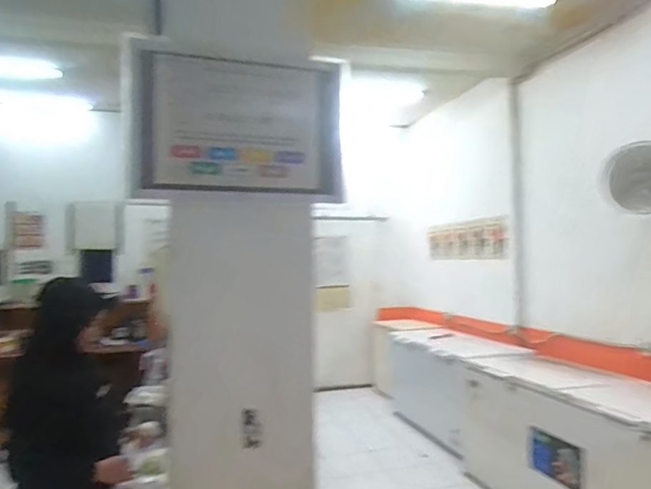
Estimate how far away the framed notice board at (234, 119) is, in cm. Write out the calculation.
Edge pixels: (126, 119), (340, 119)
True size ≈ 30.3 cm
Apparent size = 340 − 126 = 214 px
Focal length ≈ 490 px
Distance = focal length × true size / apparent size = 490 × 30.3 / 214 = 69.4 cm
